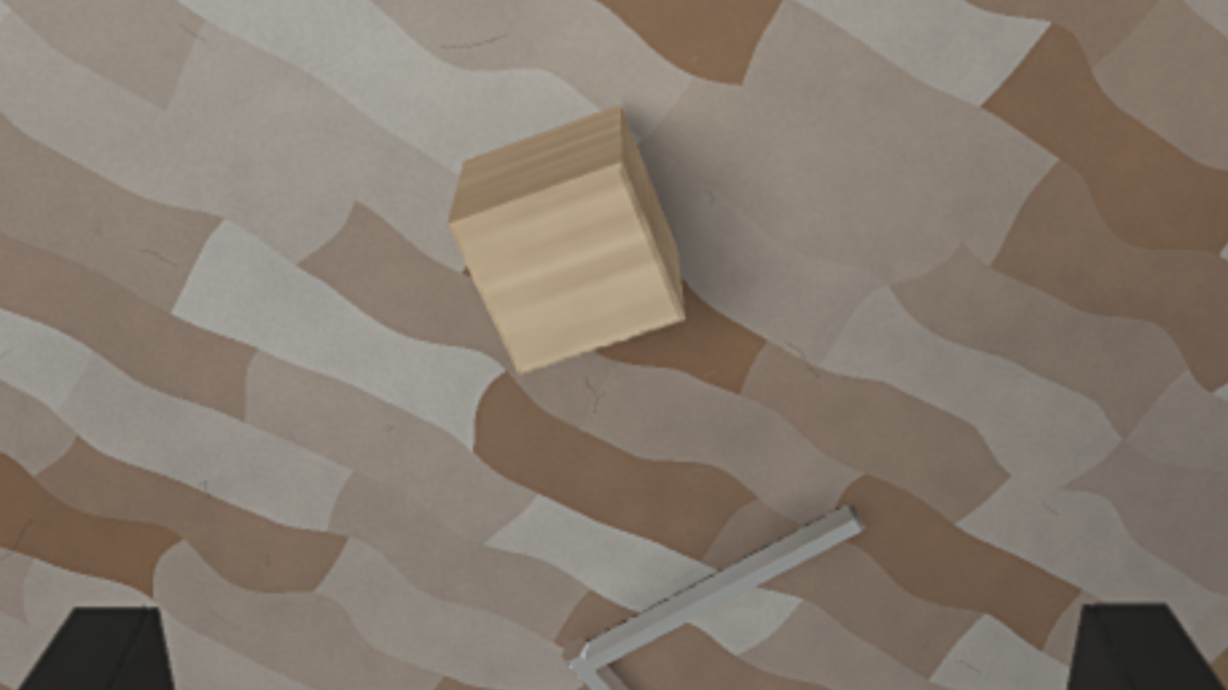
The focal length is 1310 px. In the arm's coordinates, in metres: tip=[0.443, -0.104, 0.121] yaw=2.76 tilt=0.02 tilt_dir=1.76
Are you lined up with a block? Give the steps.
Block: at (568, 240)
Where the gripper would land: (613, 206)
Gap right in the image ≈ -0.007 m
Gap up in the image ≈ -0.005 m
Image right, in the arm's axes = (cos(yaw), sin(yaw)) = (cos(2.76), sin(2.76)) = (-0.928, 0.372)
Image up, in the arm's axes = (-sin(yaw), cos(yaw)) = (-0.372, -0.928)
Move = gap right × image right + gap up × image up = -0.007 × (-0.928, 0.372) + (-0.005) × (-0.372, -0.928) = (0.008, 0.002) m
Target = tip + move = (0.443, -0.104) + (0.008, 0.002) = (0.451, -0.102) m
Length of the move = √(0.008² + 0.002²) = 0.008 m
Lined up (within 0.02 m)? 0.008 < 0.02, so yes
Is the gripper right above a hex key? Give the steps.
Hex key: at (694, 605)
Where the gripper would land: (613, 206)
Gap right in the image ≈ 0.015 m
Gap up in the image ≈ -0.090 m
Image right, in the arm's axes = (cos(yaw), sin(yaw)) = (cos(2.76), sin(2.76)) = (-0.928, 0.372)
Image up, in the arm's axes = (-sin(yaw), cos(yaw)) = (-0.372, -0.928)
Move = gap right × image right + gap up × image up = 0.015 × (-0.928, 0.372) + (-0.090) × (-0.372, -0.928) = (0.020, 0.089) m
Target = tip + move = (0.443, -0.104) + (0.020, 0.089) = (0.463, -0.015) m
Length of the move = √(0.020² + 0.089²) = 0.091 m
Lined up (within 0.02 m)? 0.091 ≥ 0.02, so no
